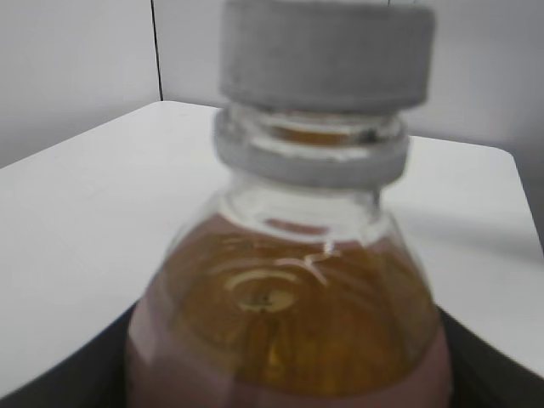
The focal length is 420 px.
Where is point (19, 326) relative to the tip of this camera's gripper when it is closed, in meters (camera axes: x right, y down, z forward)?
(-0.161, 0.050, 0.143)

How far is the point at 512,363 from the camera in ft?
0.261

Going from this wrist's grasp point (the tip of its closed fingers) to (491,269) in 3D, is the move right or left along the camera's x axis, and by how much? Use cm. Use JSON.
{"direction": "right", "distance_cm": 17.6}

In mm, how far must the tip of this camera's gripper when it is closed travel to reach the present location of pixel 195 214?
288

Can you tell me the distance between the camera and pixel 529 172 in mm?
599

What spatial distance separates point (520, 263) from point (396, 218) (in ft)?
0.357

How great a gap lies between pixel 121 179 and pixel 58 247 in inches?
5.30

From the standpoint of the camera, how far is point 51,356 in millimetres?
245

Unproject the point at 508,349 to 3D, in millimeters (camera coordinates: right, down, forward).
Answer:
(149, 101, 266)

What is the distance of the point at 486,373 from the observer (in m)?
0.075

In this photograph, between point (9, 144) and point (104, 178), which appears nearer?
point (104, 178)

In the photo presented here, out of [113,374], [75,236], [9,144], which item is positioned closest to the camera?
[113,374]

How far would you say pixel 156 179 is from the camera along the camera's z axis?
1.520 feet

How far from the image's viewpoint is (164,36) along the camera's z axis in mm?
736

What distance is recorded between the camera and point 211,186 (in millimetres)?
453

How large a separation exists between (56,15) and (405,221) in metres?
0.528

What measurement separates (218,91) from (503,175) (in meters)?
0.466

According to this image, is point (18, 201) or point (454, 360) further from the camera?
point (18, 201)

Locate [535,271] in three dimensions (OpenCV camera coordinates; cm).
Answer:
(21.3, 6.6, 34.1)

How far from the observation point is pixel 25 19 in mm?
538

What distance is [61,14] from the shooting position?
582mm

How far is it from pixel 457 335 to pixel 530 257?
0.325 meters

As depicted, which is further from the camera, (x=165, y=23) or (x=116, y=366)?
(x=165, y=23)

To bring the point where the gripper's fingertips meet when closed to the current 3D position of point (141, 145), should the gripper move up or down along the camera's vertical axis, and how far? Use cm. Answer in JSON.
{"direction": "up", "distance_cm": 9.4}

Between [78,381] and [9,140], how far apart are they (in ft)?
1.900

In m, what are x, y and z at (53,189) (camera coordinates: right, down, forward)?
(-0.221, 0.000, 0.426)

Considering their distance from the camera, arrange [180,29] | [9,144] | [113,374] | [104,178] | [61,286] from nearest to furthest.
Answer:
1. [113,374]
2. [61,286]
3. [104,178]
4. [9,144]
5. [180,29]
